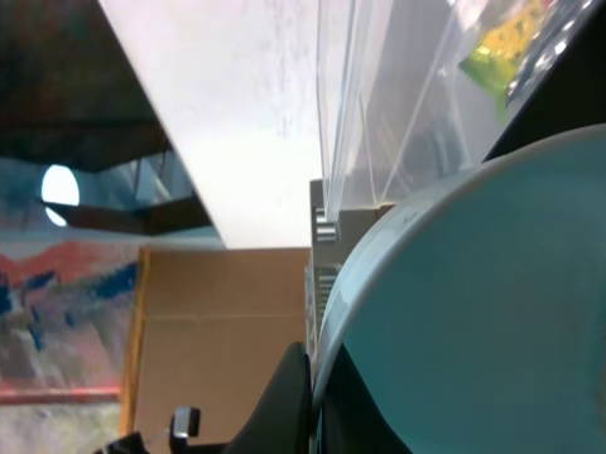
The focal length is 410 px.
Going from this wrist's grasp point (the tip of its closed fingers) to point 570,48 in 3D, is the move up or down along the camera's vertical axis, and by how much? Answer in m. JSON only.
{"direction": "up", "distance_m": 0.088}

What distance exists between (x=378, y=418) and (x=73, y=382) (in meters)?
1.41

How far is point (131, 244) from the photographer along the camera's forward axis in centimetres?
133.9

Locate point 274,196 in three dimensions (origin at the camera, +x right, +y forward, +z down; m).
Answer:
(-0.067, 0.981, -0.074)

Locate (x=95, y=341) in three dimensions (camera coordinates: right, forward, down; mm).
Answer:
(-630, 1246, 347)

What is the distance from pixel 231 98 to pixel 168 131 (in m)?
0.15

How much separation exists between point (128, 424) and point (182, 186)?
0.70 m

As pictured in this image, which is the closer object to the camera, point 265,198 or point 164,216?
point 265,198

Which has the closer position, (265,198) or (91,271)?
(265,198)

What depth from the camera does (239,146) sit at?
31.01 inches

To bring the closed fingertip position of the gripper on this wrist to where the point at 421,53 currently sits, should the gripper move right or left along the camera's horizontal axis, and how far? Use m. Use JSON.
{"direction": "right", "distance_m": 0.082}

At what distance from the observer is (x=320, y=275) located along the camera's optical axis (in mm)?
602

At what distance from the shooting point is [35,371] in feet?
4.01

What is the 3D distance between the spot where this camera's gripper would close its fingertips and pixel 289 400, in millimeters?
30

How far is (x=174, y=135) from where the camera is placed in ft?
2.47

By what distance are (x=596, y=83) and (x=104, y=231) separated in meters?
1.44

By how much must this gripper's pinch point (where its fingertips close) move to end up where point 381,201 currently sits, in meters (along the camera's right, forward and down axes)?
(0.050, 0.167, -0.051)

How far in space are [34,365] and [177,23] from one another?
45.92 inches

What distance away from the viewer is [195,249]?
52.32 inches

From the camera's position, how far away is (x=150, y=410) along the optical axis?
1.18 m

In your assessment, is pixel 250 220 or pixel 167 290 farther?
pixel 167 290

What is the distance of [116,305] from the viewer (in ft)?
4.19

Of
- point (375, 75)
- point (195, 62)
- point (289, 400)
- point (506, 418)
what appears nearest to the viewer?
point (289, 400)

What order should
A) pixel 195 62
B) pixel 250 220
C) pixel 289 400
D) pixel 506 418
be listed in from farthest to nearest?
pixel 250 220 > pixel 195 62 > pixel 506 418 > pixel 289 400

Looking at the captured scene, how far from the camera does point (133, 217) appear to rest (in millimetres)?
1365

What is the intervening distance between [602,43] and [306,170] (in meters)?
0.76

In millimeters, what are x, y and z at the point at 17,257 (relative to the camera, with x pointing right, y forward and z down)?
(-928, 1330, 100)
